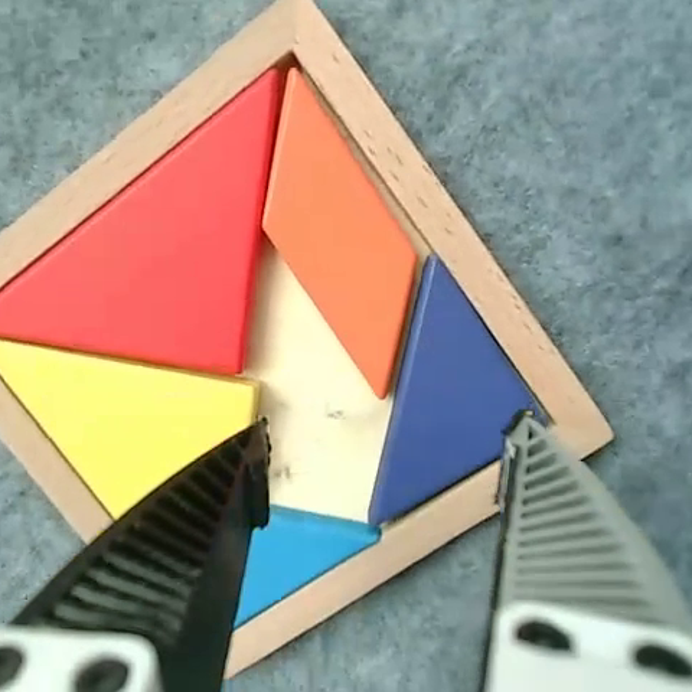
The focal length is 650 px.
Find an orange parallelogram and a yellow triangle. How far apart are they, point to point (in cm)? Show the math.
Orange parallelogram: pixel (340, 238), depth: about 14.3 cm
Yellow triangle: pixel (117, 420), depth: about 15.5 cm
Gap in the image plane: about 6.7 cm
Depth gap = 15.5 - 14.3 = 1.2 cm
Straight-line distance = sqrt(gap in the image plane^2 + depth gap^2) = sqrt(6.7^2 + 1.2^2) = 6.8 cm
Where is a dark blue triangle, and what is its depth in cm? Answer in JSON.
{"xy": [457, 384], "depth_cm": 14.7}
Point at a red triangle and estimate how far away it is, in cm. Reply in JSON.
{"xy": [144, 260], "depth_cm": 14.7}
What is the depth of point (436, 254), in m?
0.143
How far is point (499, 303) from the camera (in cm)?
14.3
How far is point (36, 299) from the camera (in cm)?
15.2
